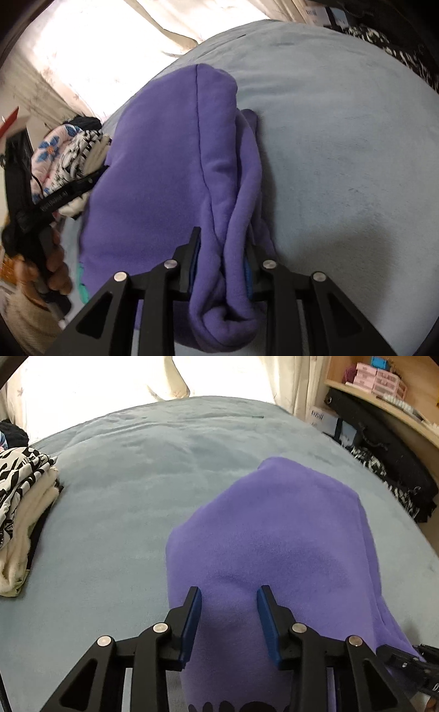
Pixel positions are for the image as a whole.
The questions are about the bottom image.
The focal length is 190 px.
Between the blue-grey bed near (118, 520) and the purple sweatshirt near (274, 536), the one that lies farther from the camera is the blue-grey bed.
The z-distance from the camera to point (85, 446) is 45 cm.
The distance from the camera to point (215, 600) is 11 cm.
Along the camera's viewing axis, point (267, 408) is 71 cm out.
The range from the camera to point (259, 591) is 11 cm.
